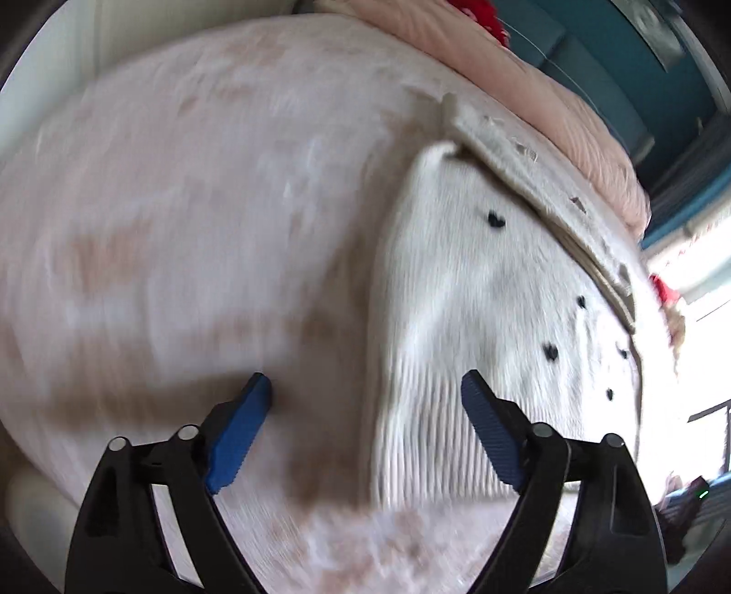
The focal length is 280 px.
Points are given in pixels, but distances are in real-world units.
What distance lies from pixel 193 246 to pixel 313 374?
9.8cm

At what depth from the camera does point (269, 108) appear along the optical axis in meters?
0.21

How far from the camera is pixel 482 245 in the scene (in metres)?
0.24

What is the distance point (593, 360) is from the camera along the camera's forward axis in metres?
0.26

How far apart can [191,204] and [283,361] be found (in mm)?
112

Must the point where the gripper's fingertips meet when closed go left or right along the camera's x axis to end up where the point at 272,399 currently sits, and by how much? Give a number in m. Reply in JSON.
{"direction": "left", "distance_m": 0.044}

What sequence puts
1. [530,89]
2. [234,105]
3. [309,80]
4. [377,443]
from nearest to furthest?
[377,443] < [234,105] < [309,80] < [530,89]

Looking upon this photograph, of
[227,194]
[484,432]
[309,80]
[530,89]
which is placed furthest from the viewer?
[530,89]

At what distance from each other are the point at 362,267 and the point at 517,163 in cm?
34.3

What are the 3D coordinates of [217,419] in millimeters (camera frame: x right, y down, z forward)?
(-48, 40, 77)

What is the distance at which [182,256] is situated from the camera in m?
0.13

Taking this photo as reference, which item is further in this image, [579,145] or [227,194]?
[579,145]

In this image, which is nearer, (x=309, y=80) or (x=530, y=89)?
(x=309, y=80)

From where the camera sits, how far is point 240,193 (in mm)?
161

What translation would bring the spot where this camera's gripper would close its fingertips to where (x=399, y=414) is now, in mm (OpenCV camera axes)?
(19, 27, 9)

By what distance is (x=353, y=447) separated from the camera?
0.13 metres

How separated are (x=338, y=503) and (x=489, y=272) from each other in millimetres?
207

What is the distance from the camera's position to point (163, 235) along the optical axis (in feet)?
0.42

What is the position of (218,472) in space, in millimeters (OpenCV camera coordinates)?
(-42, 50, 61)

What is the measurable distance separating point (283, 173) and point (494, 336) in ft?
0.65

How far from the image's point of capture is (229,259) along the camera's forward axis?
0.14m

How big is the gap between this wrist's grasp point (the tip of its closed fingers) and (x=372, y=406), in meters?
0.03

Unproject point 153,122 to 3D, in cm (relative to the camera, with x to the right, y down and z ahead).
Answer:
(-17.8, -14.8, 15.0)

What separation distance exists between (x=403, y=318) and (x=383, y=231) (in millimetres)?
68

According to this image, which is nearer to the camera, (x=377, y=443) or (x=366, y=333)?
(x=377, y=443)

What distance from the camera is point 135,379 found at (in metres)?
0.10

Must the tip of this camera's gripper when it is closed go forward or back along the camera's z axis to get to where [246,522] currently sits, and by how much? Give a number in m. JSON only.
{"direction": "back", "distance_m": 0.036}
